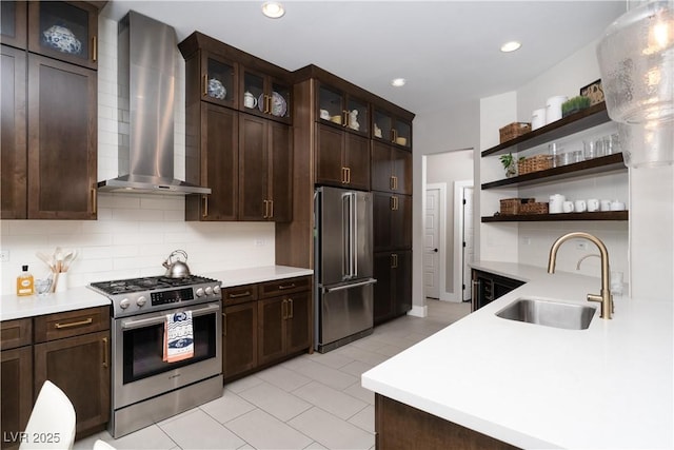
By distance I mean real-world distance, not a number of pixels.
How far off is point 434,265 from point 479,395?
5770 mm

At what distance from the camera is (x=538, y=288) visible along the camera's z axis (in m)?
2.39

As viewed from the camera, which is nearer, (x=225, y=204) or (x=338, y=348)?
(x=225, y=204)

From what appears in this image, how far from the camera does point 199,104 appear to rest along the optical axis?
2945 millimetres

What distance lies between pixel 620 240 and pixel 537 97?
1.80m

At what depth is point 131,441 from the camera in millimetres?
2156

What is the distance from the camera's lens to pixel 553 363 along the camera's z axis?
1.10m

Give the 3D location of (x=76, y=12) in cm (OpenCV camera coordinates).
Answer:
(-177, -145, 234)

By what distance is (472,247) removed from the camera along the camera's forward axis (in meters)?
6.08

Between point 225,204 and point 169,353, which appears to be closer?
point 169,353

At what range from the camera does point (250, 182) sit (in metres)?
3.32

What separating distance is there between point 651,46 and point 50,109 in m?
3.09

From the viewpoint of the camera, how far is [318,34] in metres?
2.92

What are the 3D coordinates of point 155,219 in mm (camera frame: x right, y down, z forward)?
(-1578, -46, 2980)

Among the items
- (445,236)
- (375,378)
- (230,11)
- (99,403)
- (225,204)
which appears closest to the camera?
(375,378)

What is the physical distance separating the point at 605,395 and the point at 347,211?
3.02 metres

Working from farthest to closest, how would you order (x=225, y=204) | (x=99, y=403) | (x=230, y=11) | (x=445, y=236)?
1. (x=445, y=236)
2. (x=225, y=204)
3. (x=230, y=11)
4. (x=99, y=403)

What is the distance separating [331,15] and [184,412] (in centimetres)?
316

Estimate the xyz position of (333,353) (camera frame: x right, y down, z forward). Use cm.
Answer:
(-4, 136, 363)

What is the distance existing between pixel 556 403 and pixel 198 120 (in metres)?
3.04

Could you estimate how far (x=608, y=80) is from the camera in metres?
1.31

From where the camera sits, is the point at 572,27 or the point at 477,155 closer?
the point at 572,27

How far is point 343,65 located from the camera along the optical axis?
11.6ft
